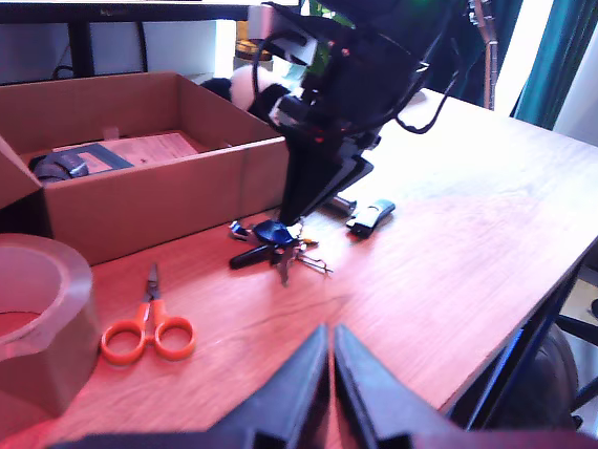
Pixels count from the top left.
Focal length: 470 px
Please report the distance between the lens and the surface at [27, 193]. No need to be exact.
293 millimeters

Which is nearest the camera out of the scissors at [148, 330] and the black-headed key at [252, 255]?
the scissors

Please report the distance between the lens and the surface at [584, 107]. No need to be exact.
1605 millimeters

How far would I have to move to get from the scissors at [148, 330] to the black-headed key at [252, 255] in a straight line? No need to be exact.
102 millimeters

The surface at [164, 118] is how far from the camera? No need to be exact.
555 millimeters

